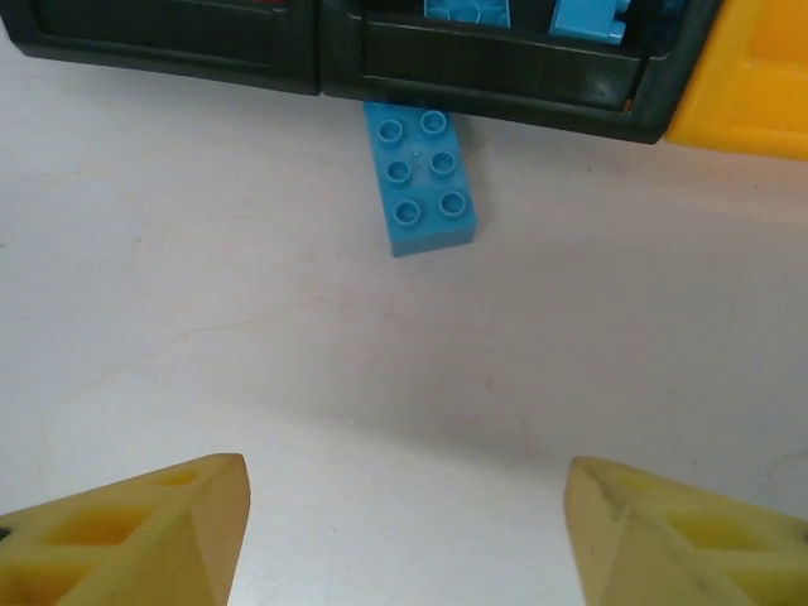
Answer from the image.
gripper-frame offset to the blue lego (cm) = right 0 / up 3 / forward 11
